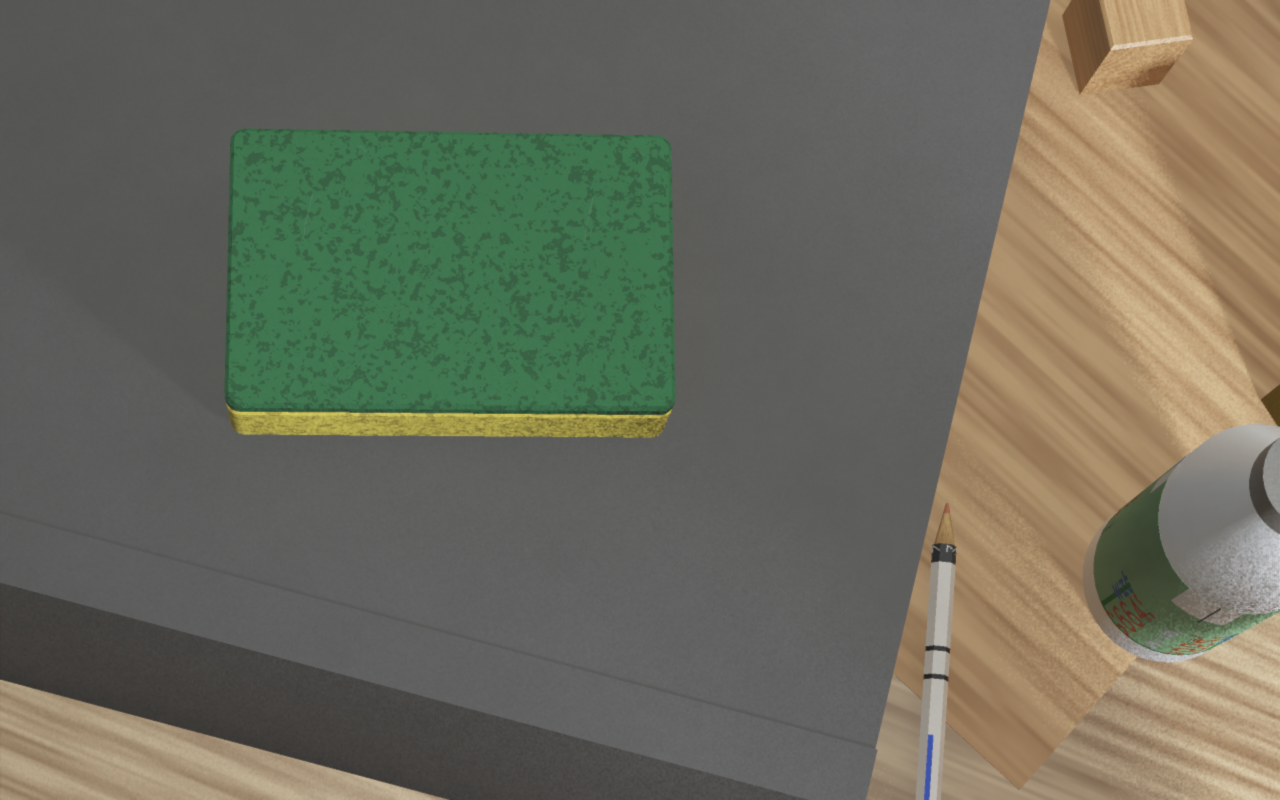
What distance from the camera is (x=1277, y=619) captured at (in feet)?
3.021

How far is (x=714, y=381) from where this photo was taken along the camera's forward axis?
702 millimetres

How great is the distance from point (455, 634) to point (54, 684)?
8.66 inches

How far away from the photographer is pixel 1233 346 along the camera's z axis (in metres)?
0.942

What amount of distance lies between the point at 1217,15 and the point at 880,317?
1.039 ft

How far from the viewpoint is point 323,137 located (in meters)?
0.677

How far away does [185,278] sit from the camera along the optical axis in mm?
697

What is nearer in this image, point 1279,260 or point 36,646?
point 36,646

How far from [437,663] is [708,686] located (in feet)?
0.218

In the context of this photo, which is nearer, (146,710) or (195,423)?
(195,423)

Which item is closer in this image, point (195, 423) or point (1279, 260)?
point (195, 423)

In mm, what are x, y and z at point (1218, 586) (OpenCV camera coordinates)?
(167, 54, 807)

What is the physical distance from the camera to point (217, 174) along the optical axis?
2.309ft

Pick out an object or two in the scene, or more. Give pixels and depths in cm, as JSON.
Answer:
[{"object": "sponge", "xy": [449, 284], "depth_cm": 67.1}]

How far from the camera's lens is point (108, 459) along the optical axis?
684 millimetres

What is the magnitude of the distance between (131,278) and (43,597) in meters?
0.082

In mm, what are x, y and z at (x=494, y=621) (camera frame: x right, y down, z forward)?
(-36, 54, 683)

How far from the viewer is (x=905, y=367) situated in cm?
70.8
